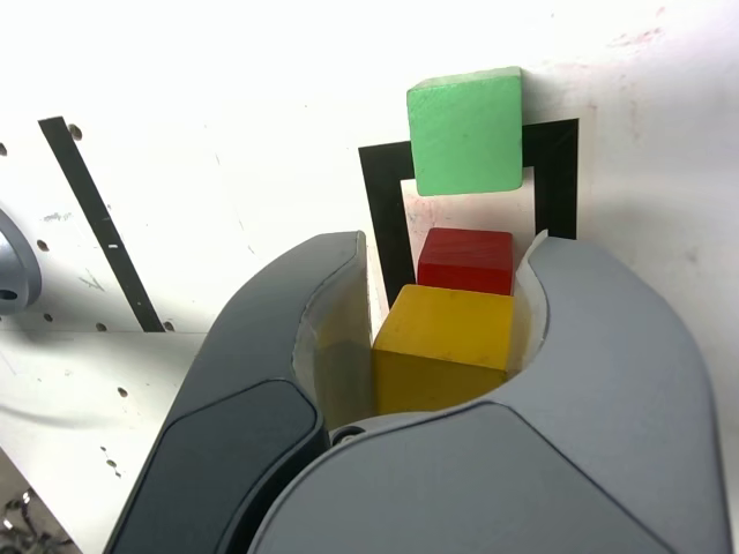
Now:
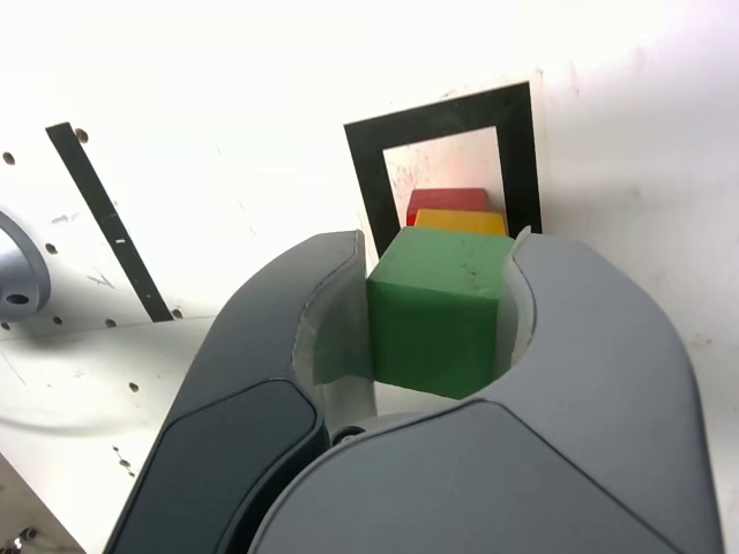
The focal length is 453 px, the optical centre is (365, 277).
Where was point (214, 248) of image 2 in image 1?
[209, 265]
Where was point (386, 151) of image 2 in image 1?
[404, 182]
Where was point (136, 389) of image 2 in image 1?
[125, 394]
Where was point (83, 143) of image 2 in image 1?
[77, 140]
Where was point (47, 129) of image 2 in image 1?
[40, 122]
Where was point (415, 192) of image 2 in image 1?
[432, 231]
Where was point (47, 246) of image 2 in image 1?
[39, 242]
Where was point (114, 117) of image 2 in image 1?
[110, 115]
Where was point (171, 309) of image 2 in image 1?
[162, 321]
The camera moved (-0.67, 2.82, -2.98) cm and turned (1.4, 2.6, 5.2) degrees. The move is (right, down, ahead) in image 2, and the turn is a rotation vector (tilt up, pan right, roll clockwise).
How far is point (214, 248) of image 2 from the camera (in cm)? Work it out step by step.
Match in image 1: (209, 265)
Lens distortion: small
Corrected for the turn = (209, 265) rotated by (-1.4, -2.6, -5.2) degrees = (186, 291)
Shift in y = 291 - 248 = 43 px
Pixels from centre = 291 - 277 = 14 px
Depth = (focal length * move down - pixels from centre * move ahead) / shift = (453 * 2.82 - 14 * (-2.98)) / 43 = (1277.46 - (-41.72)) / 43 = 1319.18 / 43 = 30.7 cm
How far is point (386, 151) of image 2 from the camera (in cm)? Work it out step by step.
Match in image 1: (404, 182)
Lens distortion: small
Corrected for the turn = (404, 182) rotated by (-1.4, -2.6, -5.2) degrees = (375, 192)
Shift in y = 192 - 151 = 41 px
Pixels from centre = 192 - 277 = -85 px
Depth = (focal length * move down - pixels from centre * move ahead) / shift = (453 * 2.82 - (-85) * (-2.98)) / 41 = (1277.46 - 253.3) / 41 = 1024.16 / 41 = 25.0 cm
